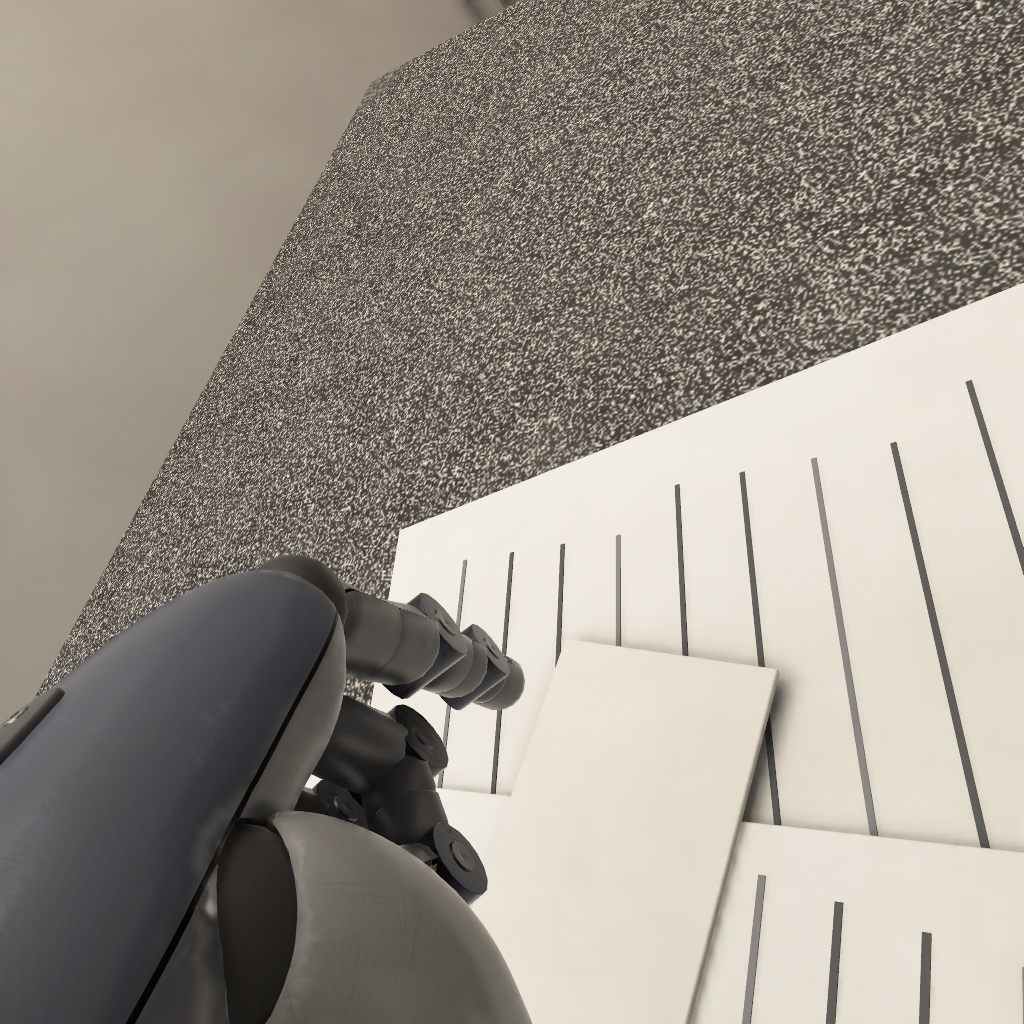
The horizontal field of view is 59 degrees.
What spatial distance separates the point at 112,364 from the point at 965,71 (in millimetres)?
961

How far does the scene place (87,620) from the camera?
662mm

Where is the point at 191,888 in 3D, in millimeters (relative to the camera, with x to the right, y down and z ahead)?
(-29, 35, 83)

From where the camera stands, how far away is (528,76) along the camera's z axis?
0.668m

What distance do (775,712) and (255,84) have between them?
3.990 ft

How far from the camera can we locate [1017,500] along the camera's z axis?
0.917ft

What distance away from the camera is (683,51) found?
0.548m

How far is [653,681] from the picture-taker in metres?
0.319

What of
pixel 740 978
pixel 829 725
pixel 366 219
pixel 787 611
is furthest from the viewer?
pixel 366 219

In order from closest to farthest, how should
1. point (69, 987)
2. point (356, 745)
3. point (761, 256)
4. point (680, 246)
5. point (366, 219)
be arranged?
point (69, 987) → point (356, 745) → point (761, 256) → point (680, 246) → point (366, 219)

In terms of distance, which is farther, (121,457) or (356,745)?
(121,457)

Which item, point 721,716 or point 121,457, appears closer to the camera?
point 721,716

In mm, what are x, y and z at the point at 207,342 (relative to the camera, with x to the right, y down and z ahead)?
(-393, -219, 1169)

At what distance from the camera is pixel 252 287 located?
1.219 meters

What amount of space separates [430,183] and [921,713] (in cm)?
54.5

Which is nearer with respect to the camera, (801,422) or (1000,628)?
(1000,628)

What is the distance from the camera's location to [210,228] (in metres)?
1.175

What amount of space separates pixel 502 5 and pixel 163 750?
169.3 centimetres

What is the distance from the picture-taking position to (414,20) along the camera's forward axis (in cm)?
144.2

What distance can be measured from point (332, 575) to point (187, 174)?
1164mm

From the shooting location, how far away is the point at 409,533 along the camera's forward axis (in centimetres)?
46.6

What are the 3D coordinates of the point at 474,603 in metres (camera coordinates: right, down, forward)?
(-0.017, 0.041, 0.408)

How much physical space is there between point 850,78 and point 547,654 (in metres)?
0.314
